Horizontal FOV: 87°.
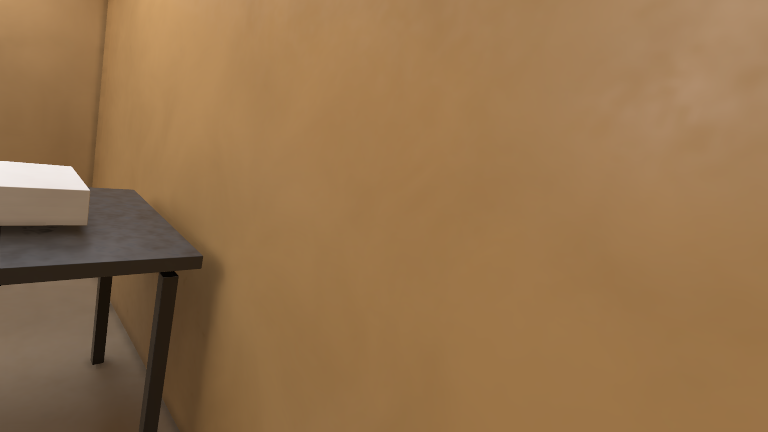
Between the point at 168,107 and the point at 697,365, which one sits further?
the point at 168,107

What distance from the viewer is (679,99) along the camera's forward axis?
1.478 ft

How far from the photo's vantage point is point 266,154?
1.05 meters

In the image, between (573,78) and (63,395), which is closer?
(573,78)

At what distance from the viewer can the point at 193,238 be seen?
1.38 meters

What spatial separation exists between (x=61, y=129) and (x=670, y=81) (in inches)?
110.25

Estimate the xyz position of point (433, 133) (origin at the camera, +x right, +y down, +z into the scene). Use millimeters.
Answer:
(84, -140, 684)

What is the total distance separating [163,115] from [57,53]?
44.13 inches

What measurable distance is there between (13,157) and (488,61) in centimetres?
262.9

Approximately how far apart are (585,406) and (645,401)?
0.07m

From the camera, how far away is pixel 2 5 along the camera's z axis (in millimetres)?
1947

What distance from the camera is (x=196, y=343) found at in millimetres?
1351

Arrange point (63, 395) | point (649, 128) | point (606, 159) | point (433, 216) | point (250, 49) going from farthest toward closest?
point (63, 395) → point (250, 49) → point (433, 216) → point (606, 159) → point (649, 128)

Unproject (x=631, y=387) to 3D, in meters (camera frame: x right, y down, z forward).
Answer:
(0.295, 0.204, 0.480)

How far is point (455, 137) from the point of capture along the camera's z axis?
2.144ft

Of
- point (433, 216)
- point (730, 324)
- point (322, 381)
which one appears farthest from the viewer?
point (322, 381)

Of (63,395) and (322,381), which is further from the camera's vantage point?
(63,395)

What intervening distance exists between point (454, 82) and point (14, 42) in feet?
8.12

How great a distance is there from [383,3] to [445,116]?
0.920 feet

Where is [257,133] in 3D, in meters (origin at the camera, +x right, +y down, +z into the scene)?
(-0.342, -0.223, 1.088)

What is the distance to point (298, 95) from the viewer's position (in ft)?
3.14

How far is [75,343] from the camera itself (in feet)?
5.75

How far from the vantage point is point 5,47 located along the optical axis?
78.68 inches
